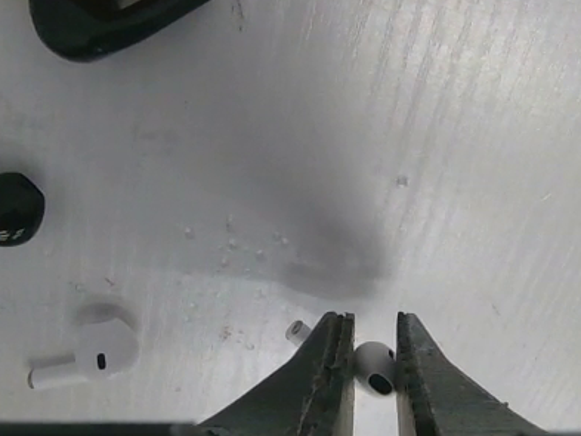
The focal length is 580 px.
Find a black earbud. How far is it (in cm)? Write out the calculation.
Location: (80, 21)
Edges: (31, 15), (184, 15)
Size in pixels = 184 - 31 = 153 px
Real size ≈ 2.7 cm
Distance = focal length × real size / size in pixels = 580 × 2.7 / 153 = 10.2 cm
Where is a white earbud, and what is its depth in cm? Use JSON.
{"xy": [105, 351], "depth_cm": 14.7}
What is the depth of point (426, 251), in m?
0.159
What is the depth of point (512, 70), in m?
0.135
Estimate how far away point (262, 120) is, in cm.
13.1
